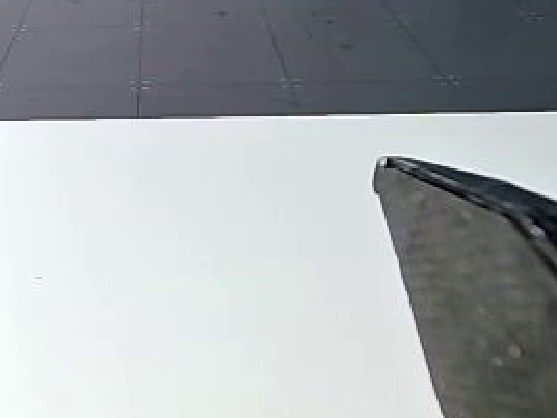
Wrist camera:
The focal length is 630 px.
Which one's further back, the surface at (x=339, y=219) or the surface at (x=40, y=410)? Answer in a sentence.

The more distant is the surface at (x=339, y=219).

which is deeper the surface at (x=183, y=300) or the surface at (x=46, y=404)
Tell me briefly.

Farther: the surface at (x=183, y=300)

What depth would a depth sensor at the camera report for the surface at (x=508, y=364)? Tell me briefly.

Looks like 0.073 m.

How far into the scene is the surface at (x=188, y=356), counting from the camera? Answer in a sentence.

I'd say 0.323 m.

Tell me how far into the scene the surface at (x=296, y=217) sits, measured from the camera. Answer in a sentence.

It's 0.412 m away.

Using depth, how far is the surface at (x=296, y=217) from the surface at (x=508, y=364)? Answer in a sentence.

That's roughly 0.340 m.

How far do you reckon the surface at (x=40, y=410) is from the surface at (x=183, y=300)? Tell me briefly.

About 0.095 m apart.

